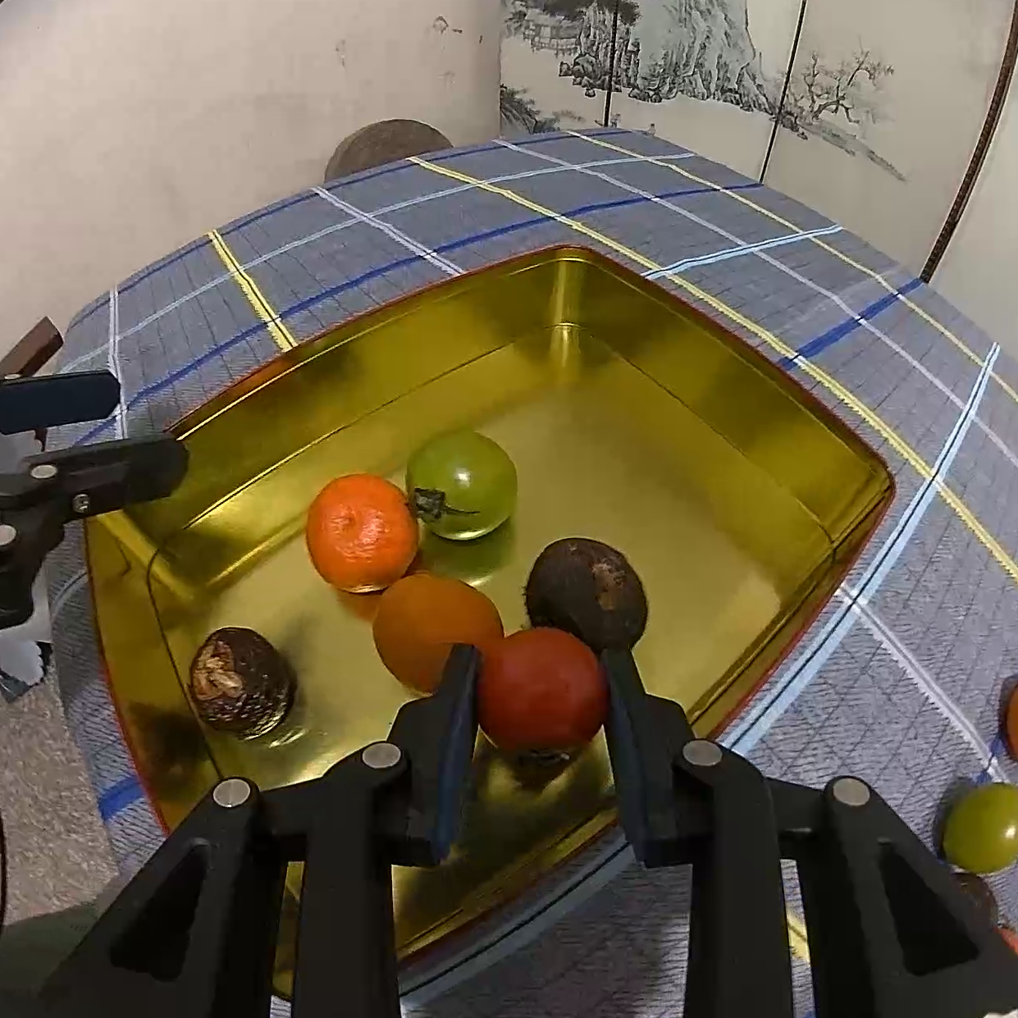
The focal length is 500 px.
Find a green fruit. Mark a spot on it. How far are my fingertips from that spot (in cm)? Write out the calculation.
Where the fingertips would meet: pixel (543, 670), depth ≈ 12.9 cm
Green fruit: pixel (463, 476), depth ≈ 15.2 cm
Ahead = object depth - fingertip depth = 15.2 - 12.9 = 2.3 cm
Right of the fingertips ≈ -2.4 cm
Down from the fingertips ≈ -5.3 cm
Straight-line distance = √(ahead² + right² + down²) = √(2.3² + (-2.4)² + (-5.3)²) = 6.3 cm
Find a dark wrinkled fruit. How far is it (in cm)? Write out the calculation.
Pixel: (586, 591)
Edge pixels: (531, 568), (647, 618)
Span in the image = √((647 - 531)² + (618 - 568)²) = 126 px
Physical span ≈ 3.6 cm
Depth = focal length × physical span / span in the image = 500 × 3.6 / 126 = 14.3 cm
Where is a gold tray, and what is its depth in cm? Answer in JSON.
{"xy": [650, 435], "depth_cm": 20.5}
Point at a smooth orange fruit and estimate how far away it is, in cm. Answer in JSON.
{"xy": [426, 613], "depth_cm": 13.2}
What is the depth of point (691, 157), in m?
0.46
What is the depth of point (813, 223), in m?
0.38
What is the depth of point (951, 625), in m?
0.16
